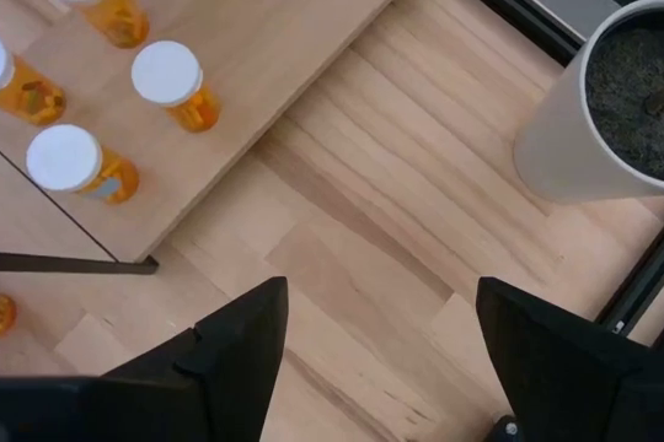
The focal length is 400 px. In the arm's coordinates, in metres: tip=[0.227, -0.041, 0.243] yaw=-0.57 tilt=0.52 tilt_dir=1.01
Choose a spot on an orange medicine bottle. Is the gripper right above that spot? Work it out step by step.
Orange medicine bottle: pixel (73, 165)
Spot straight below the gripper: (363, 288)
Gap right in the image ≈ -0.195 m
Gap up in the image ≈ 0.080 m
Image right, in the arm's axes = (cos(yaw), sin(yaw)) = (cos(-0.57), sin(-0.57)) = (0.842, -0.540)
Image up, in the arm's axes = (-sin(yaw), cos(yaw)) = (0.540, 0.842)
Move = gap right × image right + gap up × image up = -0.195 × (0.842, -0.540) + 0.080 × (0.540, 0.842) = (-0.121, 0.173) m
New position = tip + move = (0.227, -0.041) + (-0.121, 0.173) = (0.106, 0.132) m
Length of the move = √((-0.121)² + 0.173²) = 0.211 m
Lined up (within 0.02 m)? 0.211 ≥ 0.02, so no
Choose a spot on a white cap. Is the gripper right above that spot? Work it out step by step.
White cap: pixel (165, 68)
Spot straight below the gripper: (363, 288)
Gap right in the image ≈ -0.139 m
Gap up in the image ≈ 0.148 m
Image right, in the arm's axes = (cos(yaw), sin(yaw)) = (cos(-0.57), sin(-0.57)) = (0.842, -0.540)
Image up, in the arm's axes = (-sin(yaw), cos(yaw)) = (0.540, 0.842)
Move = gap right × image right + gap up × image up = -0.139 × (0.842, -0.540) + 0.148 × (0.540, 0.842) = (-0.037, 0.200) m
New position = tip + move = (0.227, -0.041) + (-0.037, 0.200) = (0.190, 0.159) m
Length of the move = √((-0.037)² + 0.200²) = 0.203 m
Lined up (within 0.02 m)? 0.203 ≥ 0.02, so no
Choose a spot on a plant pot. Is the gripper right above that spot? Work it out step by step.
Plant pot: pixel (572, 171)
Spot straight below the gripper: (363, 288)
Gap right in the image ≈ 0.155 m
Gap up in the image ≈ 0.088 m
Image right, in the arm's axes = (cos(yaw), sin(yaw)) = (cos(-0.57), sin(-0.57)) = (0.842, -0.540)
Image up, in the arm's axes = (-sin(yaw), cos(yaw)) = (0.540, 0.842)
Move = gap right × image right + gap up × image up = 0.155 × (0.842, -0.540) + 0.088 × (0.540, 0.842) = (0.178, -0.010) m
New position = tip + move = (0.227, -0.041) + (0.178, -0.010) = (0.405, -0.051) m
Length of the move = √(0.178² + (-0.010)²) = 0.178 m
Lined up (within 0.02 m)? 0.178 ≥ 0.02, so no
